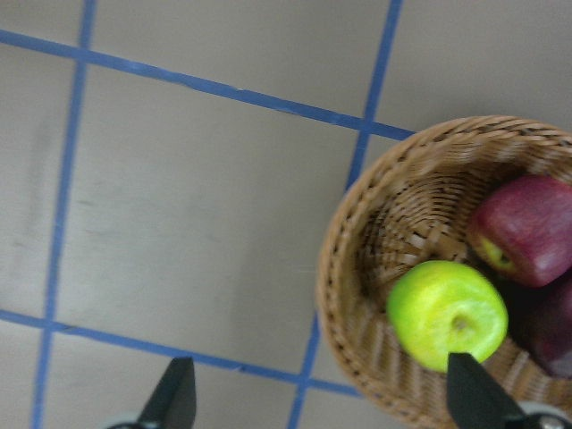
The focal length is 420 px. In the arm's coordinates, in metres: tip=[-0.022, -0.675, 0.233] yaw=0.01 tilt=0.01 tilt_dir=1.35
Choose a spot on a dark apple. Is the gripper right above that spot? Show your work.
Dark apple: pixel (519, 230)
Going straight down, the gripper lands at: (301, 251)
Error right in the picture ≈ 0.167 m
Error up in the picture ≈ 0.024 m
Picture right, in the arm's axes = (cos(yaw), sin(yaw)) = (cos(0.01), sin(0.01)) = (1.000, 0.010)
Picture up, in the arm's axes = (-sin(yaw), cos(yaw)) = (-0.010, 1.000)
Move = error right · picture right + error up · picture up = 0.167 · (1.000, 0.010) + 0.024 · (-0.010, 1.000) = (0.167, 0.026) m
New position = tip + move = (-0.022, -0.675) + (0.167, 0.026) = (0.145, -0.649) m
Length of the move = √(0.167² + 0.026²) = 0.169 m
Lined up (within 0.02 m)? 0.169 ≥ 0.02, so no
